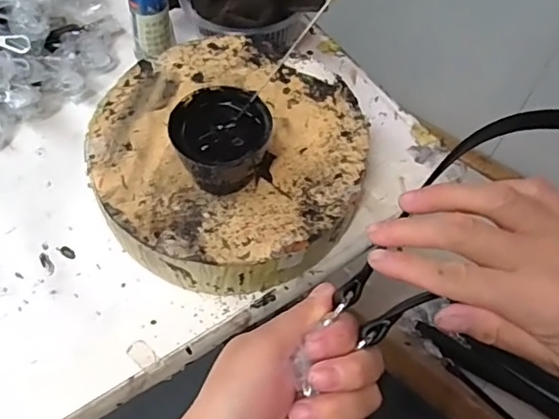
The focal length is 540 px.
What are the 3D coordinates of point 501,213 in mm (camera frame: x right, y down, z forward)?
(103, 2, 268)

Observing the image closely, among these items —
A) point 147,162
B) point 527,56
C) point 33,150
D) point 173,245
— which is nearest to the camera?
point 173,245

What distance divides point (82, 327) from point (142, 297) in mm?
46

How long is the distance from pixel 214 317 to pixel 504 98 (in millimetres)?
703

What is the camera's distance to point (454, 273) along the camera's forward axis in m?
0.271

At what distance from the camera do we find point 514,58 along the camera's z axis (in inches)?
33.49

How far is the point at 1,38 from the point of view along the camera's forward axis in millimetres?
437

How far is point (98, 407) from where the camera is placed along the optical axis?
34.4cm

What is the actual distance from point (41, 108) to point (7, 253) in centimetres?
13.3

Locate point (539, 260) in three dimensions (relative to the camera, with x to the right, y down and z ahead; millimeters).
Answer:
(117, 23, 260)

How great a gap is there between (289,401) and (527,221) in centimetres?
14.1

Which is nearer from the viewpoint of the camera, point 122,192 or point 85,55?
point 122,192

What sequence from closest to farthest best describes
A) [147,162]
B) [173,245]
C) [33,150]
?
[173,245] < [147,162] < [33,150]

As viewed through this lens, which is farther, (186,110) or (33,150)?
(33,150)

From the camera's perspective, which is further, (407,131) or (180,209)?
(407,131)

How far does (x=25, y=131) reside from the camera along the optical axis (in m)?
0.444

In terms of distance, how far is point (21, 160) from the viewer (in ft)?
1.406

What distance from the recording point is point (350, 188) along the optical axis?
37.1 cm

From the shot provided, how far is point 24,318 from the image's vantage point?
368mm

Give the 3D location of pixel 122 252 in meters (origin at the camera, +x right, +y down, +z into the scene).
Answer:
(-0.118, 0.033, 0.397)

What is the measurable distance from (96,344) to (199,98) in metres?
0.181

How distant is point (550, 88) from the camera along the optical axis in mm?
847

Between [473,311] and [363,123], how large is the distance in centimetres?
17.5
